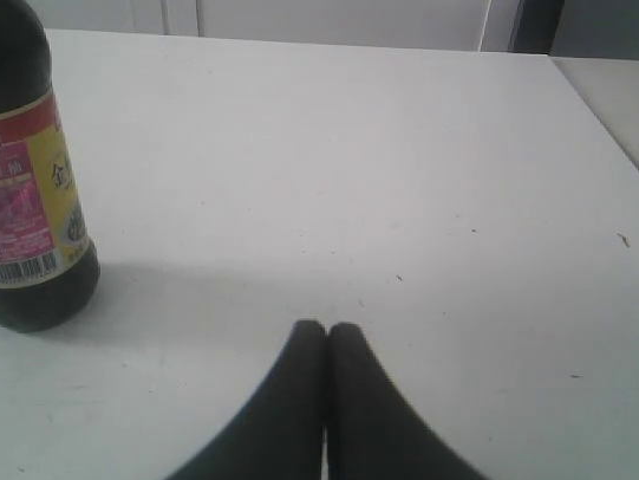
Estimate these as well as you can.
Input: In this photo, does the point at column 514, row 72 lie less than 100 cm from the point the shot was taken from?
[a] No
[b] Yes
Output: b
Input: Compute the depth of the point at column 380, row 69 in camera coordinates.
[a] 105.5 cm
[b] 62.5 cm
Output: b
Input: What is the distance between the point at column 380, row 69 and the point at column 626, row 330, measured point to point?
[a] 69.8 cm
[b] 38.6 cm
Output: b
